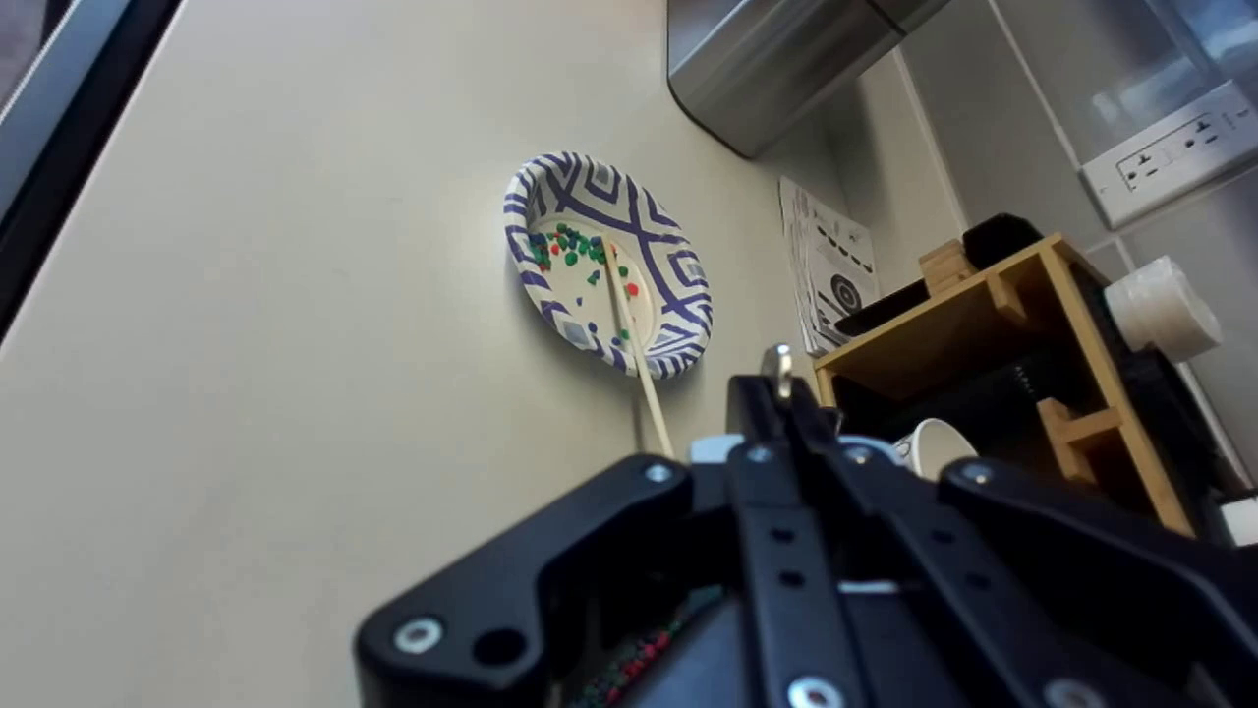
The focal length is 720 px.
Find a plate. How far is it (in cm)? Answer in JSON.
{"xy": [570, 198], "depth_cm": 44.3}
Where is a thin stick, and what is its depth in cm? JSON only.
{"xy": [613, 266], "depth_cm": 45.0}
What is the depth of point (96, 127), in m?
0.343
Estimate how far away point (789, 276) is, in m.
0.618
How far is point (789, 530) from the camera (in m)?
0.099
